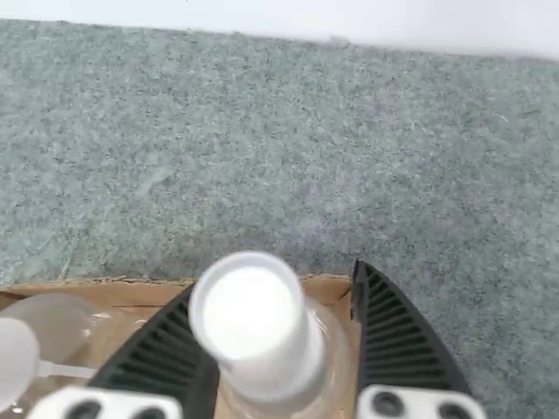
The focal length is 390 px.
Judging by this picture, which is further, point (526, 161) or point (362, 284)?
point (526, 161)

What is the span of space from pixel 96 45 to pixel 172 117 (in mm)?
114

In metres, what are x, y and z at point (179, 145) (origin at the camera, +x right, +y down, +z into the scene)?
(-0.087, -0.052, 0.317)

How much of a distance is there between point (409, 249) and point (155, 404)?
230mm

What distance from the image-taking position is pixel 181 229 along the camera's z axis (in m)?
0.284

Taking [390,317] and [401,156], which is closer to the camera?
[390,317]

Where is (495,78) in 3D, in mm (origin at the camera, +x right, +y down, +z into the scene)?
(175, -110, 332)

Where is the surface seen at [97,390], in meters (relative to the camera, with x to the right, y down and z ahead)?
(-0.037, 0.036, 0.078)

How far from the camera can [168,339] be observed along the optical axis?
0.098 meters

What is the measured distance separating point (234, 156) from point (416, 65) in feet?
0.580

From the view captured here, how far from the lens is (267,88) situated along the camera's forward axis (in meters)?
0.339

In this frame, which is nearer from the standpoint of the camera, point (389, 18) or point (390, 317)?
point (390, 317)

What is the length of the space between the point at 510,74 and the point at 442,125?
77 millimetres

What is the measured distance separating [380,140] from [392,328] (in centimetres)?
23.8

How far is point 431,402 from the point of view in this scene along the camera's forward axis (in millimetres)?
76

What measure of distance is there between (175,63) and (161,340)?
1.022 ft

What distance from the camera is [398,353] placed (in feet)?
0.301

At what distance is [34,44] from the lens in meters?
0.362

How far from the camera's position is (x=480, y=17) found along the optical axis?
335 mm

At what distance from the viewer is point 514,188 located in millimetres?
296

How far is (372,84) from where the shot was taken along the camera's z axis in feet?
1.115
